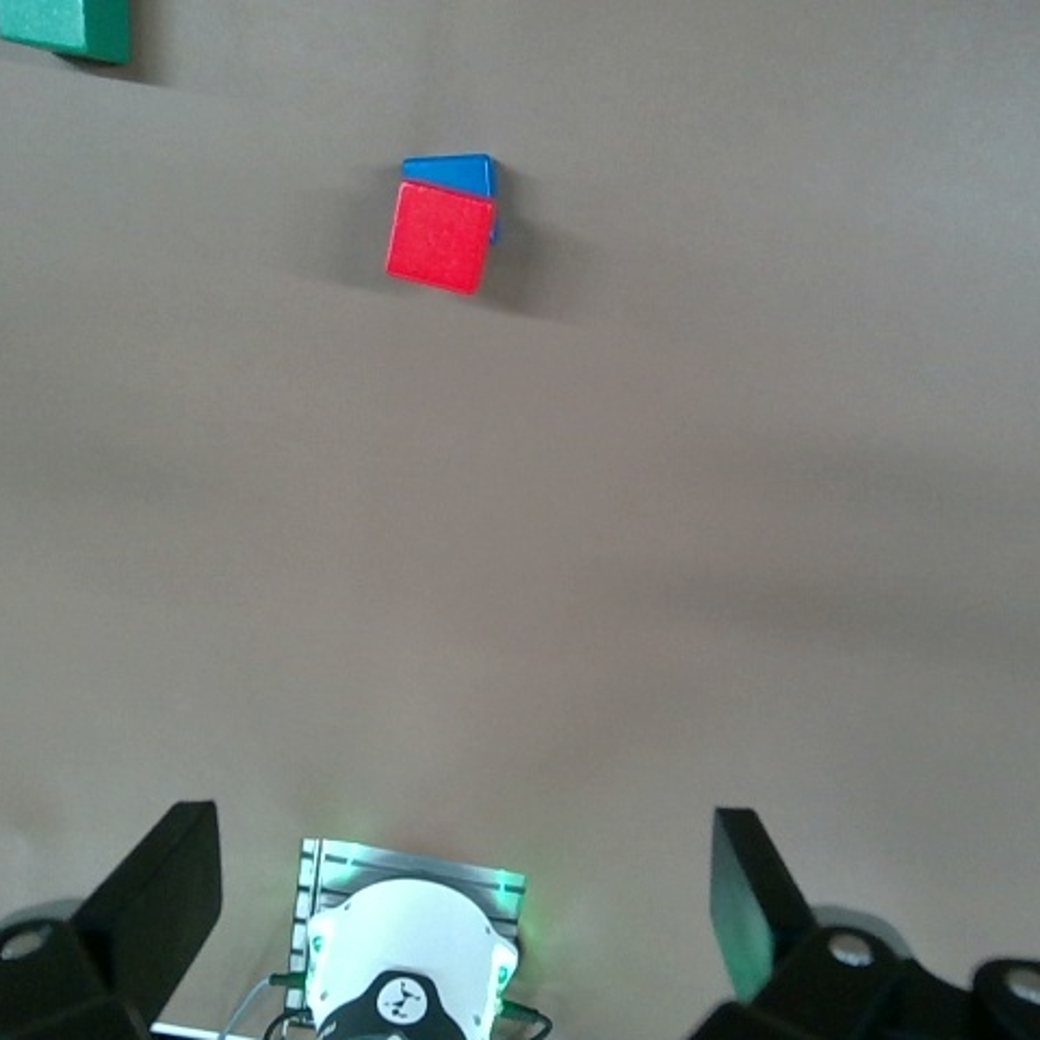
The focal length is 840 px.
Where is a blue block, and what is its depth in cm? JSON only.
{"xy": [449, 172], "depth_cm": 47.3}
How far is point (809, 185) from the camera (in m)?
0.51
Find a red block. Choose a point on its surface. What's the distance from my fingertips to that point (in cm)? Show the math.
Where the fingertips would meet: at (474, 828), depth ≈ 16.4 cm
Red block: at (440, 239), depth ≈ 44.2 cm
Ahead = object depth - fingertip depth = 44.2 - 16.4 = 27.8 cm
Right of the fingertips ≈ -3.6 cm
Down from the fingertips ≈ -21.0 cm
Total distance = √(ahead² + right² + down²) = √(27.8² + (-3.6)² + (-21.0)²) = 35.0 cm
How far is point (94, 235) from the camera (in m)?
0.54
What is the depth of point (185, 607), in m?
0.64
